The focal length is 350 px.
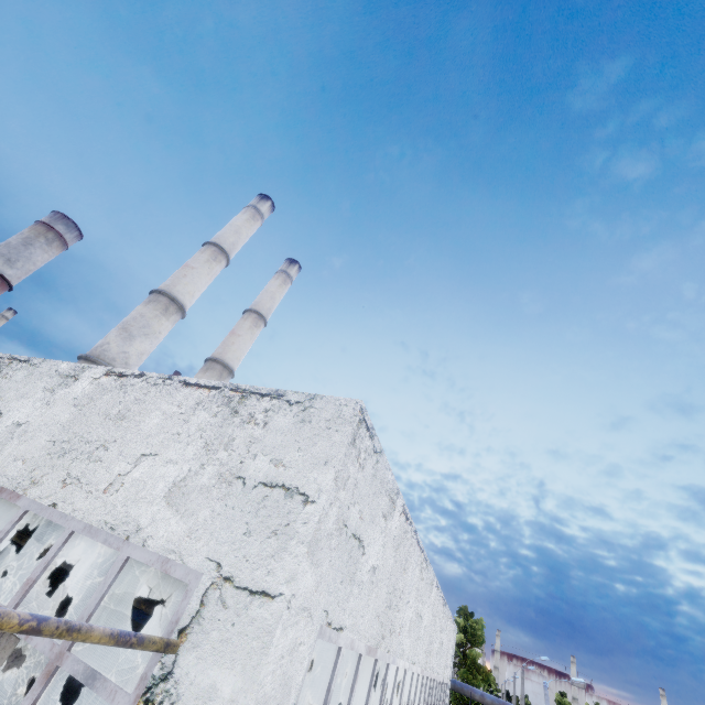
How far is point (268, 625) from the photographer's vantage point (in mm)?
3793

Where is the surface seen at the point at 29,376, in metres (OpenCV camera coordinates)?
(-8.04, 0.59, 8.77)

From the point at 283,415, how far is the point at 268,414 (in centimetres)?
30

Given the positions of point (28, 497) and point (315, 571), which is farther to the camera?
point (28, 497)

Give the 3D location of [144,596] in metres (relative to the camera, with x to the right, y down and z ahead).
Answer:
(-6.44, 7.57, 10.93)

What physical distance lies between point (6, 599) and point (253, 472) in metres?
11.9

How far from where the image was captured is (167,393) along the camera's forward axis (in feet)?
22.6

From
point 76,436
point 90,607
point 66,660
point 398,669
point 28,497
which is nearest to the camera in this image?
point 66,660

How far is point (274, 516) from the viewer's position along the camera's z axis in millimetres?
4609

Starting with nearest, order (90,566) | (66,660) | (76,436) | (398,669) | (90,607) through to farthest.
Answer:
(66,660), (90,607), (76,436), (398,669), (90,566)

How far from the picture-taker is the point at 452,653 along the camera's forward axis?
21703 mm

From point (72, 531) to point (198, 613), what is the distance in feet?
9.21

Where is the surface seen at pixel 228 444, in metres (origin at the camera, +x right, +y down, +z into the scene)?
(-1.98, 1.47, 5.62)

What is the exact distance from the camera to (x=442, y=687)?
1828 centimetres

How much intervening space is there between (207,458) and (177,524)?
98 centimetres

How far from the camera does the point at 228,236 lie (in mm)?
28703

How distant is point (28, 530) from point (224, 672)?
19.9 m

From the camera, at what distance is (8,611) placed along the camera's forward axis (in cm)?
250

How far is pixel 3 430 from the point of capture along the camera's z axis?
7496 millimetres

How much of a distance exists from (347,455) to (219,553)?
2.03 m

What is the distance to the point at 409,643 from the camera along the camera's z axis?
9.92 metres

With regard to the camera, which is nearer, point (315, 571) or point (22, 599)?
point (315, 571)
